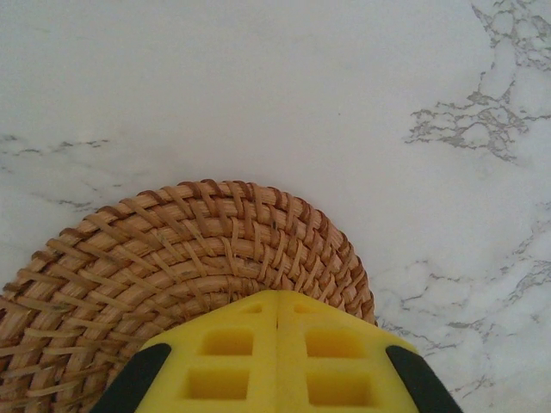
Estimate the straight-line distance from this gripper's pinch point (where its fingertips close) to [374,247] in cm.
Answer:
4.0

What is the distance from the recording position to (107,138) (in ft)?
0.257

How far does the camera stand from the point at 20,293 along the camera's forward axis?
70 mm

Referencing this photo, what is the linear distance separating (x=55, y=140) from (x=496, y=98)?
0.489 feet

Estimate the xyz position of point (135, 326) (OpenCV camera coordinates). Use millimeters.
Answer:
(-33, 29, 80)

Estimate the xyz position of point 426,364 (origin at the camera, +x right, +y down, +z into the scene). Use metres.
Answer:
(0.027, 0.029, 0.060)

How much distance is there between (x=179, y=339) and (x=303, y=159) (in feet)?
0.191

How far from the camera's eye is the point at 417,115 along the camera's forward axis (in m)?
0.115

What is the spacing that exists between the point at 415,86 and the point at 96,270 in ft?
0.362

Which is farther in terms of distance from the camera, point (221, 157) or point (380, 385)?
point (221, 157)

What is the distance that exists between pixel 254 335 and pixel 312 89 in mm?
69

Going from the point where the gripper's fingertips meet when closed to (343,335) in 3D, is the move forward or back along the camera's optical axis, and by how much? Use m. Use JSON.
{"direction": "back", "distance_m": 0.024}

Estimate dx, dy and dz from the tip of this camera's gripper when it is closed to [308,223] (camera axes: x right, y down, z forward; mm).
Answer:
(9, -25, 0)

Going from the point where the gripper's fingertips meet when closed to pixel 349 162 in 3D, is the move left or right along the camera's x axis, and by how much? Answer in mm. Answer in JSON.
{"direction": "right", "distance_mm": 23}

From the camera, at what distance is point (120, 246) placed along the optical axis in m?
0.076

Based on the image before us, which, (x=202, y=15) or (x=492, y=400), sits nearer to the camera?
(x=202, y=15)

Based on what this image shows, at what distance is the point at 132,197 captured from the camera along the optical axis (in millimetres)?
80

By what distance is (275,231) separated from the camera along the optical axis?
0.298 ft

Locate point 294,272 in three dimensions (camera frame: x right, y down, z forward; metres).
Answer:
(0.005, 0.019, 0.093)

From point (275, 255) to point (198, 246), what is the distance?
0.82 inches

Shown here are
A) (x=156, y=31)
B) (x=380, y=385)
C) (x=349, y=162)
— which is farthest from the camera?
(x=349, y=162)

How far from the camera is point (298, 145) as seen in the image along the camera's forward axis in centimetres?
9.8

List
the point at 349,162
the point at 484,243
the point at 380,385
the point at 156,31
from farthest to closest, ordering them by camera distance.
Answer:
1. the point at 484,243
2. the point at 349,162
3. the point at 156,31
4. the point at 380,385

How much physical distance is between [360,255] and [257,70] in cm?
6.5

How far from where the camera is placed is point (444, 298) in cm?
12.8

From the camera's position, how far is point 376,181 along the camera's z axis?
0.362 feet
